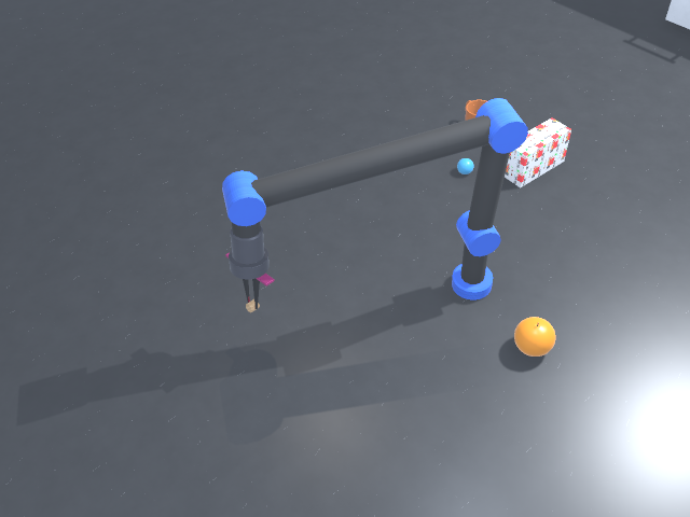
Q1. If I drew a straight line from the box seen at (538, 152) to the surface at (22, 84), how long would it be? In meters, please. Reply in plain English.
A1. I'd say 1.67 m.

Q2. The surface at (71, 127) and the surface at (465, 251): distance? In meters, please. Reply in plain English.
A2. Around 1.30 m, point to point.

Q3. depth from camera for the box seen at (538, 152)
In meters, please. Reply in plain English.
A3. Looks like 1.66 m.

